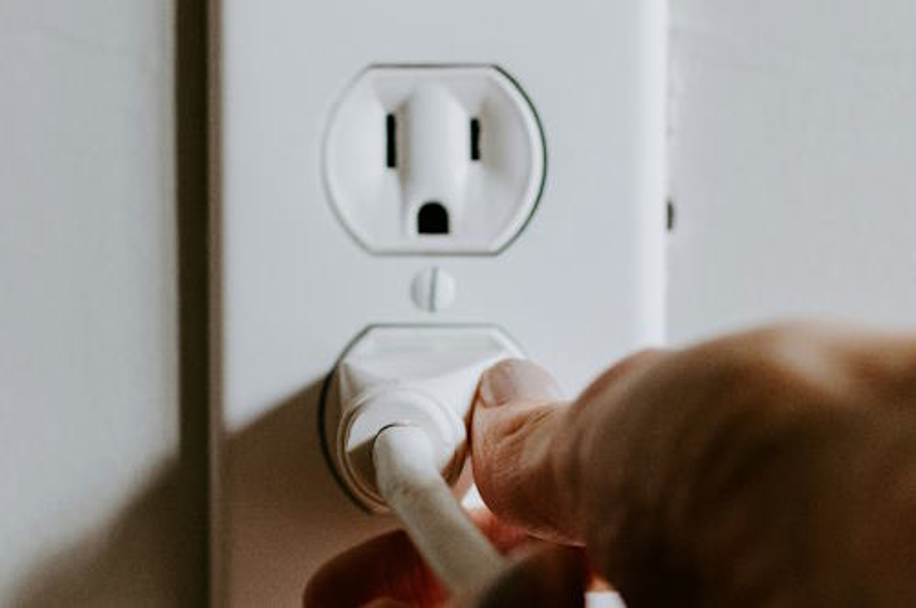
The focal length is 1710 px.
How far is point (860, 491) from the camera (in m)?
0.152
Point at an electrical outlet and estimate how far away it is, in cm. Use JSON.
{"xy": [435, 160], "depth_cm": 26.5}
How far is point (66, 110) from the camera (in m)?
0.272
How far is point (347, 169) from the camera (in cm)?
26.6
